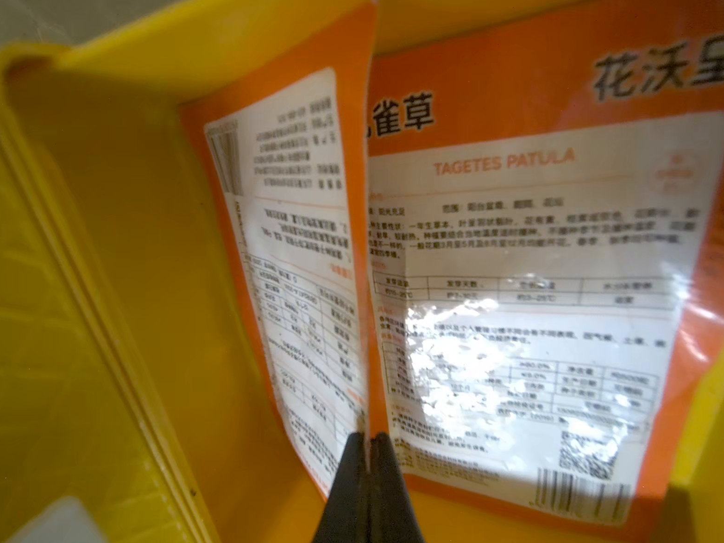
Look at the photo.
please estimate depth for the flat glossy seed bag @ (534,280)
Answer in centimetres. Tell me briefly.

That's 10.2 cm.

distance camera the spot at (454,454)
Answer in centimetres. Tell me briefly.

14.1 cm from the camera.

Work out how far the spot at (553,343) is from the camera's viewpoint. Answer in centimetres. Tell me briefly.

I'd say 10.8 cm.

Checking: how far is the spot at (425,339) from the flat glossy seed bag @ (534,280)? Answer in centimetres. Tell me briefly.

My estimate is 4.5 cm.

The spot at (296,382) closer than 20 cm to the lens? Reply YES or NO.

YES.

